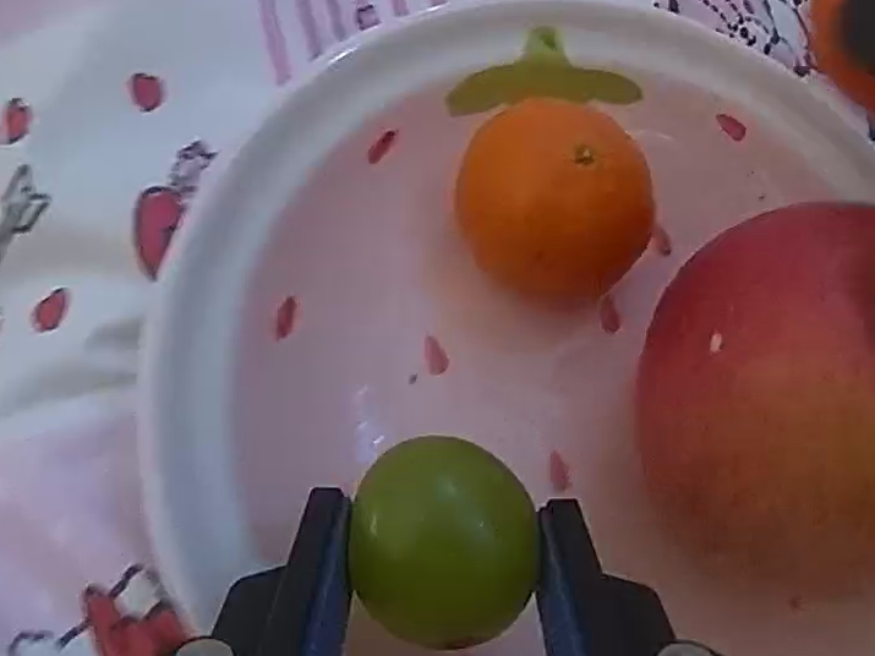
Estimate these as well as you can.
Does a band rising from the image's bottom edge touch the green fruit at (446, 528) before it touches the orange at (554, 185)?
yes
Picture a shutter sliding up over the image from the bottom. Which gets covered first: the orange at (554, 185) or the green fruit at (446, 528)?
the green fruit
